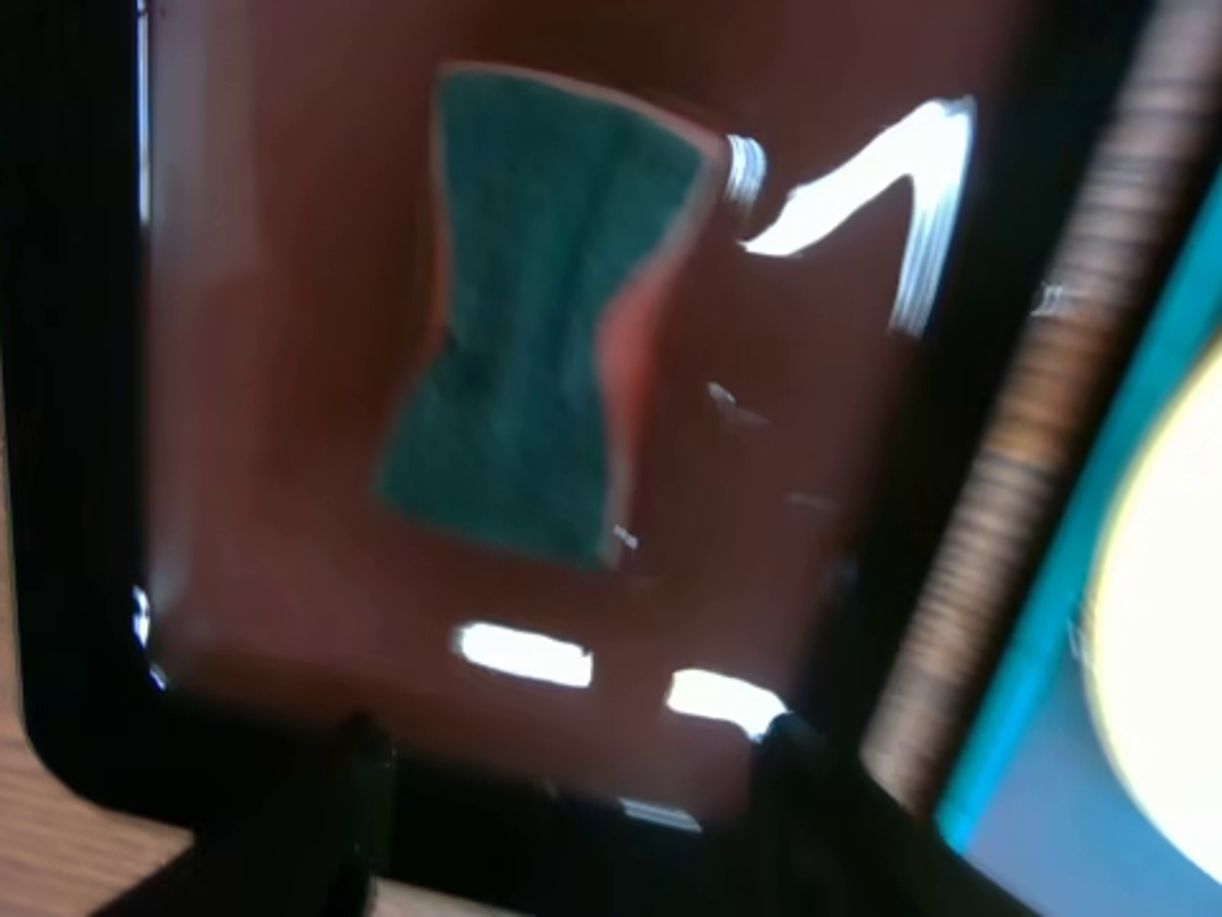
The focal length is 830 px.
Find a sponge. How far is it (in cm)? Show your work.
Pixel: (568, 169)
Endpoints: (482, 542), (585, 85)
Span in pixels = sqrt((585 - 482)^2 + (542 - 85)^2) = 468 px
True span ≈ 9.3 cm
Depth = focal length * true span / span in pixels = 830 * 9.3 / 468 = 16.5 cm
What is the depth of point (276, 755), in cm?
22.6
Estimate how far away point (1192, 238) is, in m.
0.163
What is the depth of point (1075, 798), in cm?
21.0
